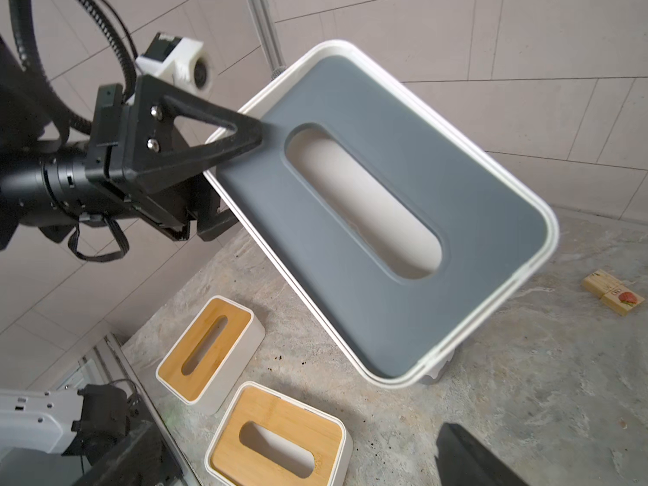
Q: Could you tell me how far to the left or right the grey-topped tissue box at pixel 480,210 is from the fingers in inches?
A: 4.0 right
Q: How far forward is the grey-topped tissue box at pixel 480,210, measured from the fingertips along where the gripper points in inches? Number only.
A: 4.0
Q: Robot, how far up or down in your own frame do you need to shift to line up with the grey-topped tissue box at pixel 480,210 in inches?
A: 1.7 up
